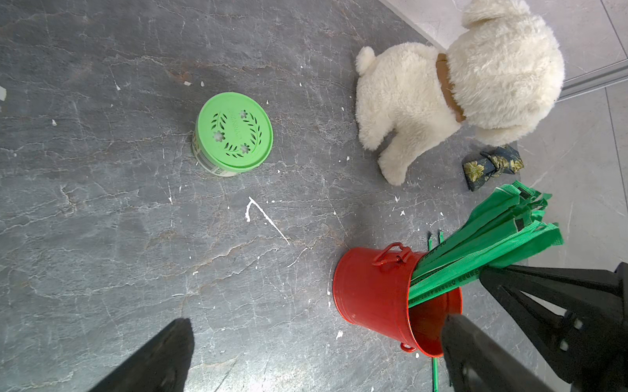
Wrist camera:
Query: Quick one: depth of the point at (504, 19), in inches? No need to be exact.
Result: The estimated depth of the point at (504, 19) from the camera is 10 inches.
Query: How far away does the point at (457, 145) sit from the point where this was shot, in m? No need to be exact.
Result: In this image, the depth of the point at (457, 145) is roughly 0.54 meters.
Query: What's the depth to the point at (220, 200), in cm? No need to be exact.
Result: Along the camera's viewing axis, the point at (220, 200) is 27 centimeters out.
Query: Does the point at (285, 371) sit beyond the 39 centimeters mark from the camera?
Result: No.
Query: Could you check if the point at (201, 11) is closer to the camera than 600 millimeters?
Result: Yes.
